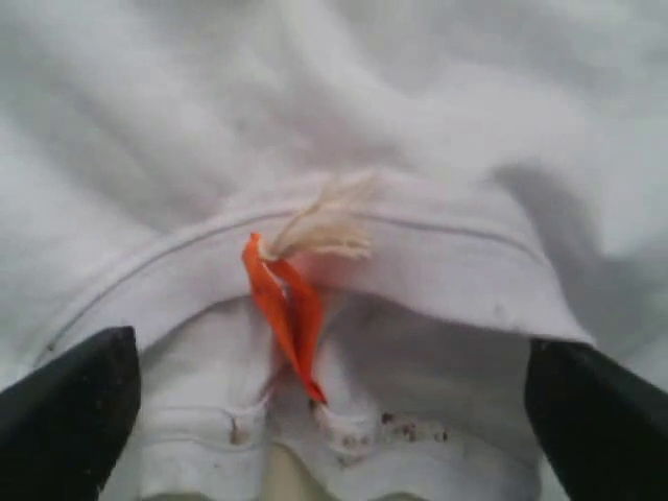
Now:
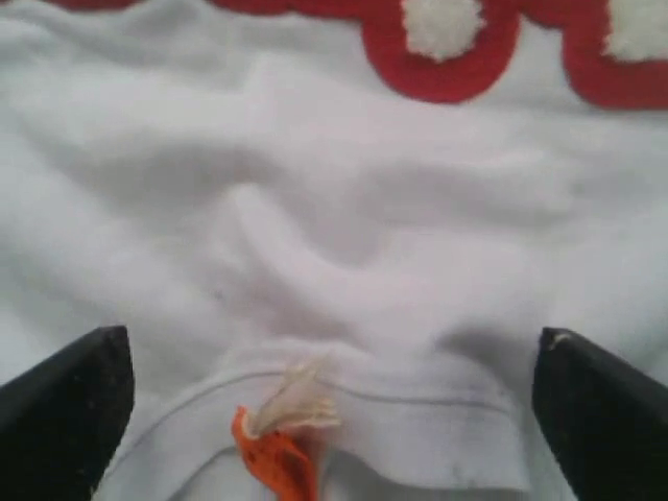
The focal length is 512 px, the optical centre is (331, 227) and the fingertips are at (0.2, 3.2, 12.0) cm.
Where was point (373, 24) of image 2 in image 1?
out of view
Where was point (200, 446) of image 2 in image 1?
[193, 295]
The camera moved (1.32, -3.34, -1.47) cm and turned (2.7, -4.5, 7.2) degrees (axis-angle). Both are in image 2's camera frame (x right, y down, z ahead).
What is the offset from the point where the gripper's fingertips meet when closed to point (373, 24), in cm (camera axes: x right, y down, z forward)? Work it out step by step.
Match in image 1: out of view, so can't triangulate
Depth by eye ≈ 12.9 cm
Right of the camera = (x − centre x) × depth / focal length = (373 − 331) × 12.9 / 512 = 1.1 cm
Down from the camera = (y − centre y) × depth / focal length = (24 − 227) × 12.9 / 512 = -5.1 cm
From the fingertips = (right, down, depth) − fingertips = (1.1, -5.1, 12.9) − (0.2, 3.2, 12.0) = (0.9, -8.3, 0.9) cm
Between the fingers? no
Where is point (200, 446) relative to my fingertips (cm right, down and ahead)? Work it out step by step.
Match in image 1: (193, 295)
Lens distortion: small
Corrected for the turn = (193, 295) rotated by (-2.7, 4.5, -7.2) degrees = (245, 332)
Shift in y = 332 − 446 = -114 px
Pixels from centre = 332 − 227 = 105 px
Depth = (focal length × move down − pixels from centre × move ahead) / shift = (512 × (-3.34) − 105 × (-1.47)) / (-114) = (-1710.08 − (-154.35)) / (-114) = -1555.73 / (-114) = 13.6 cm
Right of the camera = (x − centre x) × depth / focal length = (200 − 331) × 13.6 / 512 = -3.5 cm
Down from the camera = (y − centre y) × depth / focal length = (446 − 227) × 13.6 / 512 = 5.8 cm
From the fingertips = (right, down, depth) − fingertips = (-3.5, 5.8, 13.6) − (0.2, 3.2, 12.0) = (-3.7, 2.6, 1.6) cm
Between the fingers? no
